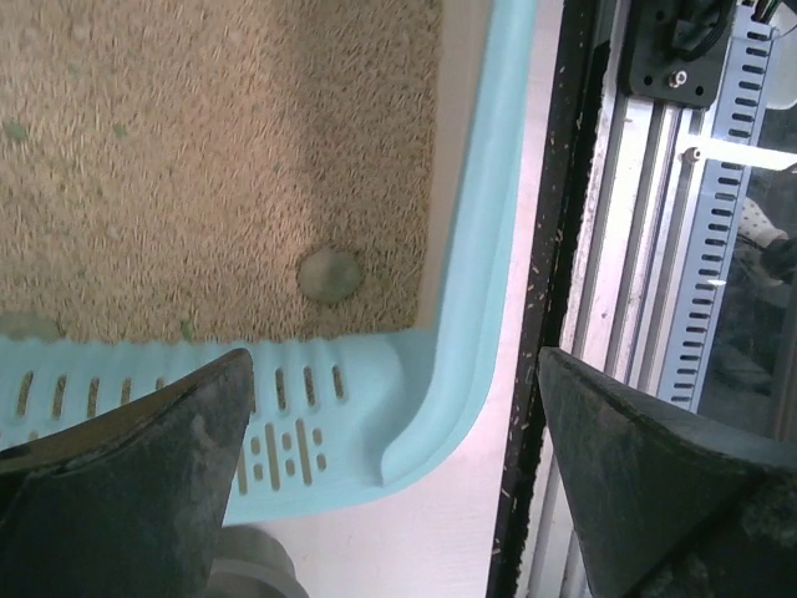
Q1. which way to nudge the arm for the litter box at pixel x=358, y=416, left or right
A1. left

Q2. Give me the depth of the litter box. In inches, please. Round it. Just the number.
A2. 9

